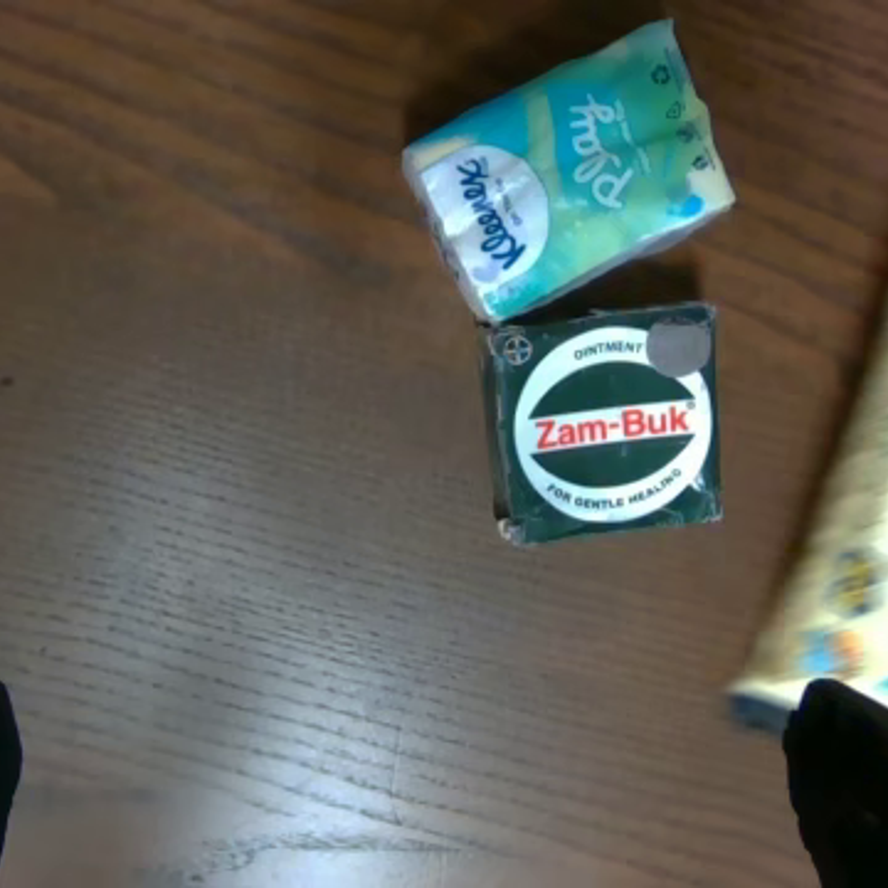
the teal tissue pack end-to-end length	0.076 m.
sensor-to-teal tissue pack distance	0.202 m.
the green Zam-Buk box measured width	0.063 m.
